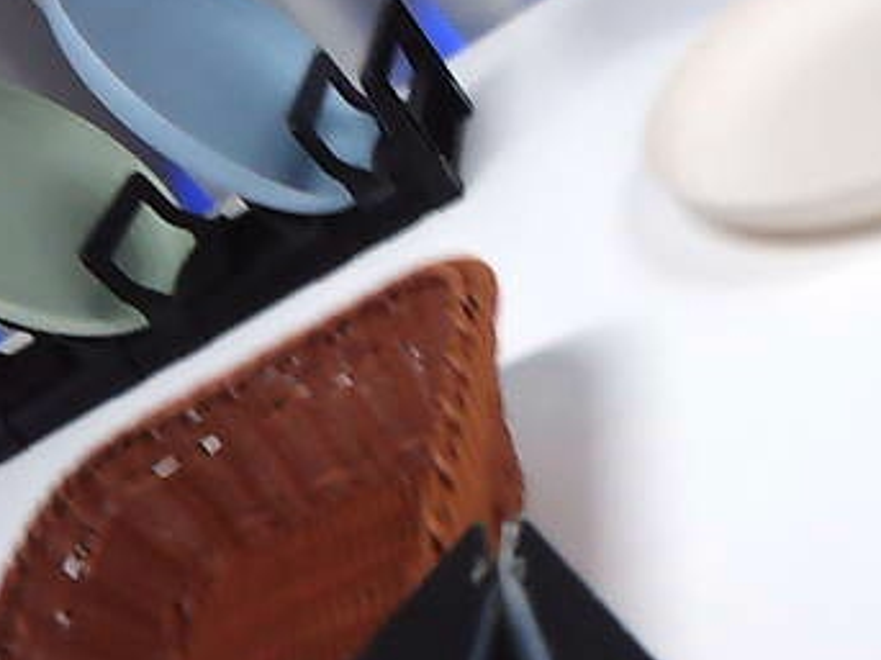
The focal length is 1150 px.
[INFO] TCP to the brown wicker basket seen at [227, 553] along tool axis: 10 inches
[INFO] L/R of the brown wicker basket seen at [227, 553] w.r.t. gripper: left
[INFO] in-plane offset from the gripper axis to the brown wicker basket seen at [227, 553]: left 4 inches, then down 6 inches
